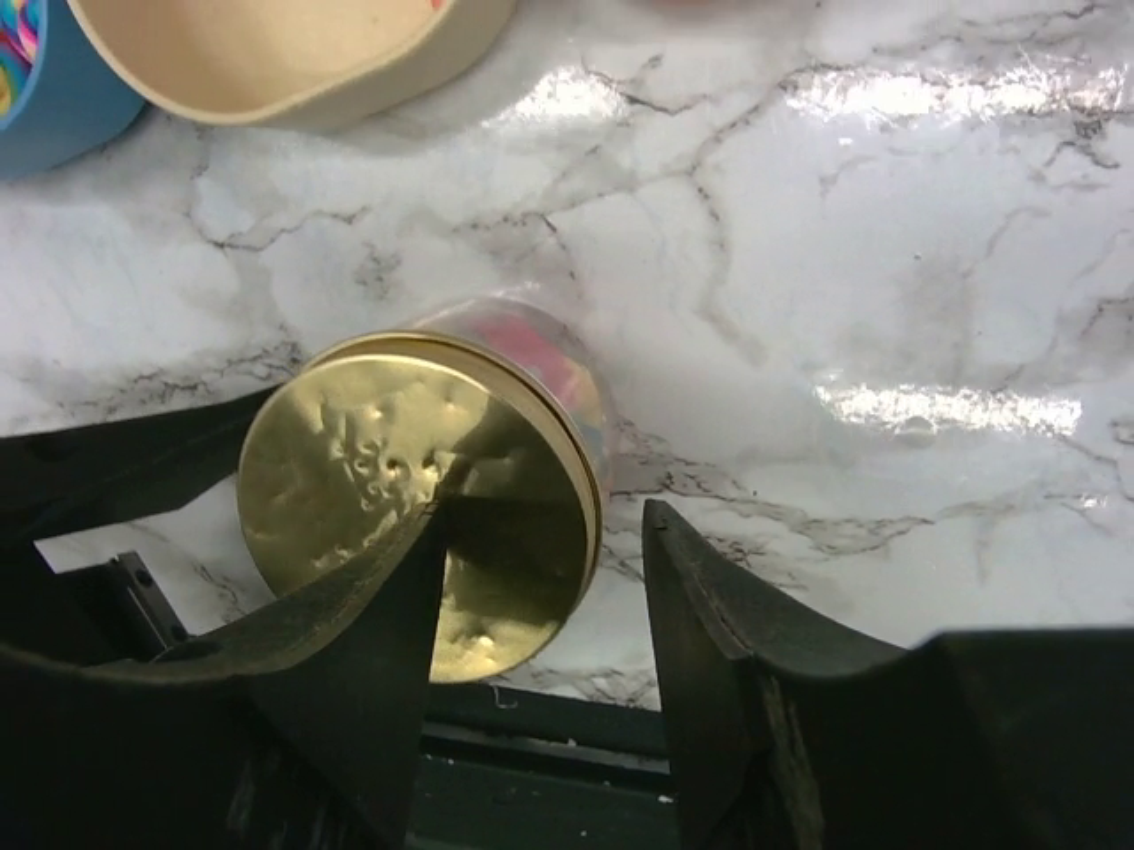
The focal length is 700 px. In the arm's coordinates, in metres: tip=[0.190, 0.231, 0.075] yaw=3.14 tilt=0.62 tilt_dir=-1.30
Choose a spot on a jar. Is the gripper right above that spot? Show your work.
Jar: at (532, 326)
Going straight down, the gripper lands at: (543, 520)
Error right in the image ≈ -0.016 m
Error up in the image ≈ 0.034 m
Image right, in the arm's axes = (cos(yaw), sin(yaw)) = (cos(3.14), sin(3.14)) = (-1.000, 0.002)
Image up, in the arm's axes = (-sin(yaw), cos(yaw)) = (-0.002, -1.000)
Move = error right × image right + error up × image up = -0.016 × (-1.000, 0.002) + 0.034 × (-0.002, -1.000) = (0.016, -0.034) m
Goal = tip + move = (0.190, 0.231) + (0.016, -0.034) = (0.206, 0.197) m
Length of the move = √(0.016² + (-0.034)²) = 0.038 m
Lined up (within 0.02 m)? 0.038 ≥ 0.02, so no
